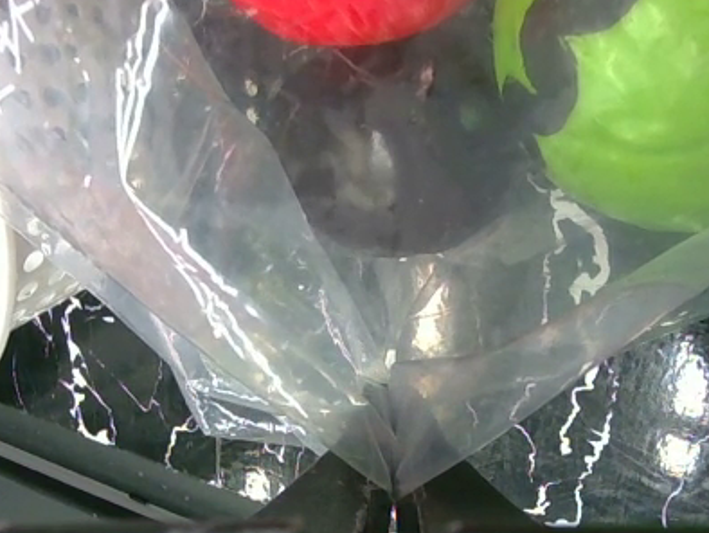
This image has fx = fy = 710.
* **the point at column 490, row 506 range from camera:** 8.3cm.
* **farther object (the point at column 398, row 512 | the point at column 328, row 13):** The point at column 328, row 13.
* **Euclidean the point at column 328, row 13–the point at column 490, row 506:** 9.8cm.
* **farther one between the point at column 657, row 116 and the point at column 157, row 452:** The point at column 157, row 452.
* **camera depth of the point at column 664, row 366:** 20.0cm.
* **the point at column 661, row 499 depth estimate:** 20.8cm.
